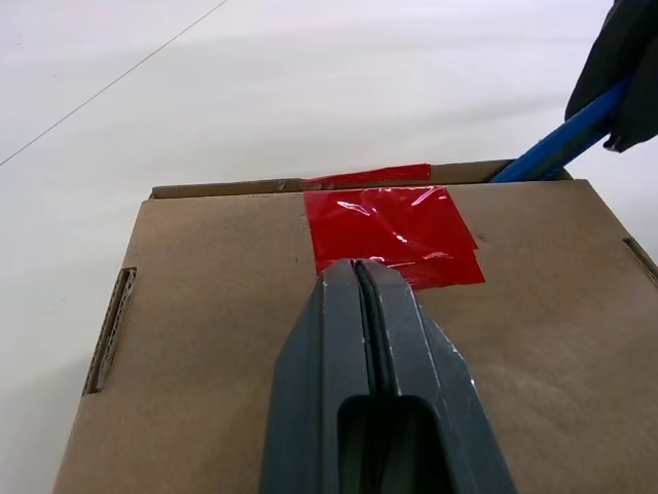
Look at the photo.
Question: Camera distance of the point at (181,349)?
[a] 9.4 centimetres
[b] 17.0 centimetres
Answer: [a] 9.4 centimetres

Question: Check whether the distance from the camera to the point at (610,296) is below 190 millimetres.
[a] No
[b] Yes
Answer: [b] Yes

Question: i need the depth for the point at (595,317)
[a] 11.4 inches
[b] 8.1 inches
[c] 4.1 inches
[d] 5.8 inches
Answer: [c] 4.1 inches

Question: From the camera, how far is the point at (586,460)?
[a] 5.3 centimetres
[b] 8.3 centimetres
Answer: [b] 8.3 centimetres

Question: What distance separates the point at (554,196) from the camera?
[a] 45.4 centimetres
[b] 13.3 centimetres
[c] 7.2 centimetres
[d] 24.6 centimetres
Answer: [b] 13.3 centimetres

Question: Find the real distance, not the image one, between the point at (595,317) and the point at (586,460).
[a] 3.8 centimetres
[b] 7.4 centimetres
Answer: [a] 3.8 centimetres

